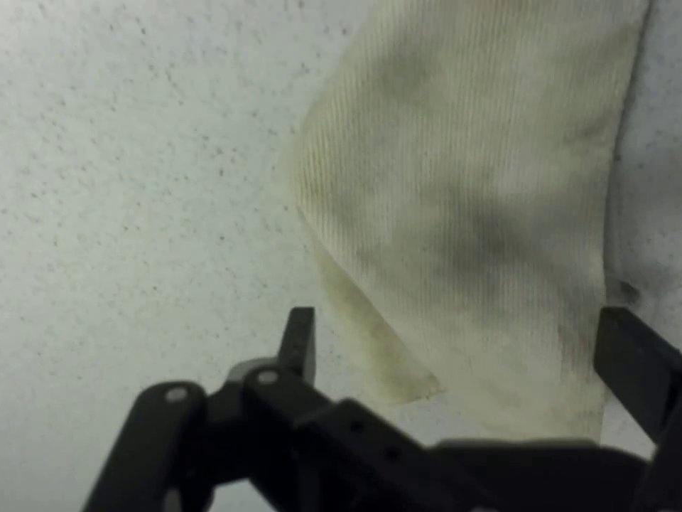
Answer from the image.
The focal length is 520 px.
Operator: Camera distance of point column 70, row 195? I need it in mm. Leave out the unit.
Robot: 257
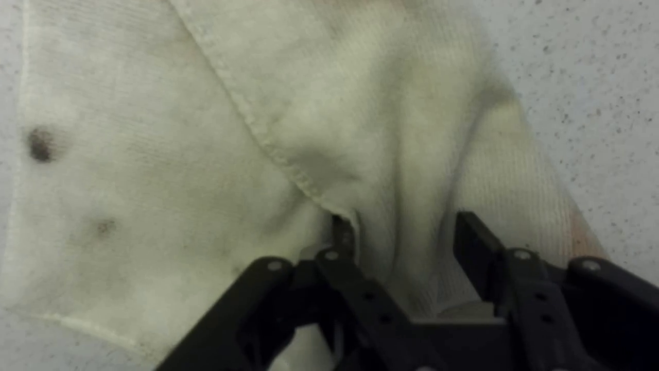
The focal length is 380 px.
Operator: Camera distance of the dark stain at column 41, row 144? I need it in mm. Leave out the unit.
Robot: 154
